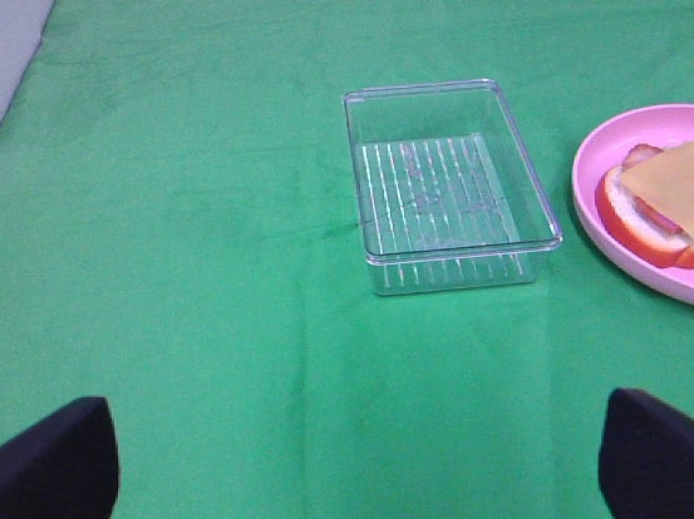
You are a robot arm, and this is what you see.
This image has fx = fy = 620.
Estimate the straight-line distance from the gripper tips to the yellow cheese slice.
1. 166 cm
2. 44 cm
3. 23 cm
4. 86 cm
2

